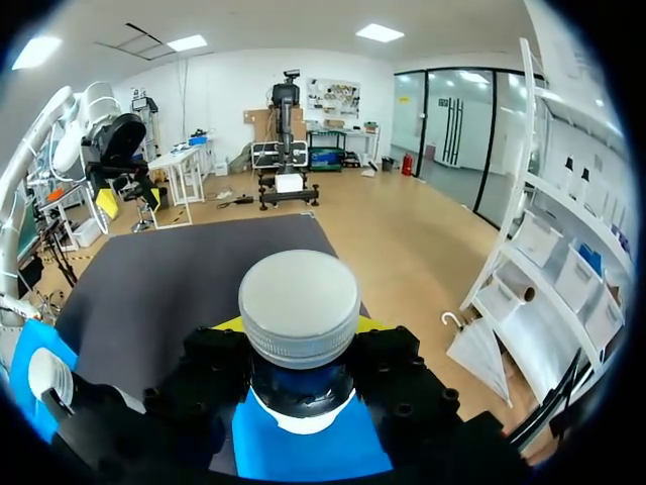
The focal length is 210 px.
The spot at [207, 194] sits 2.74 m from the camera.
The distance from the camera to the spot at [282, 173] is 2.39 m.
The spot at [207, 194] and the spot at [282, 173] sit about 1.19 m from each other.
Judging by eye, the spot at [197, 183] is 2.64 m from the camera.
Seen from the camera, the spot at [417, 312] lies at a depth of 1.21 m.
Relative to the camera, the spot at [328, 108] sits at a depth of 3.61 m.
The camera's distance to the spot at [460, 196] comes out to 2.77 m.
The distance between the lens and the spot at [391, 279] is 1.48 m.
